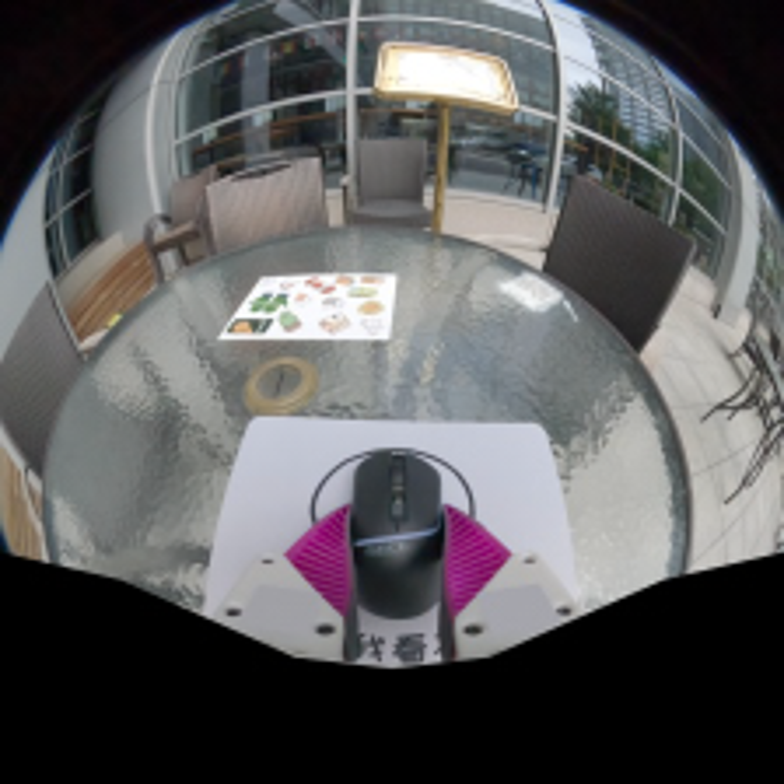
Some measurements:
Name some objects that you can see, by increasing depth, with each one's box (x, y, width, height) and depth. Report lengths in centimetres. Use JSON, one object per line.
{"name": "white mouse pad", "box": [203, 416, 375, 249], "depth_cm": 22.3}
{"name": "tape roll", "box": [245, 357, 73, 59], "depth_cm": 27.1}
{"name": "sticker sheet", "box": [220, 273, 176, 67], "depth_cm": 37.6}
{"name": "wicker chair", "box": [542, 175, 154, 175], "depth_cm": 69.0}
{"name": "wicker chair", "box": [200, 158, 129, 98], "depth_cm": 97.7}
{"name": "wicker chair", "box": [144, 164, 73, 120], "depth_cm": 178.5}
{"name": "wicker chair", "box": [343, 136, 87, 92], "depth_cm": 183.5}

